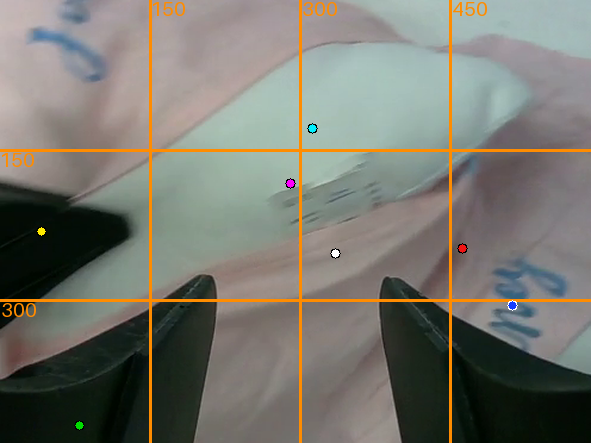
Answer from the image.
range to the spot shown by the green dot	61 mm
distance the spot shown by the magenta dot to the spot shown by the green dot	158 mm
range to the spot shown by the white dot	236 mm
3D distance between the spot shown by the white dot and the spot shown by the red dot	113 mm
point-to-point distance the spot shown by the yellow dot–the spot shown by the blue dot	268 mm
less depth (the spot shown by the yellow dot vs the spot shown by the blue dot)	the spot shown by the yellow dot
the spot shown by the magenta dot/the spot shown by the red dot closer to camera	the spot shown by the magenta dot
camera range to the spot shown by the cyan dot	212 mm
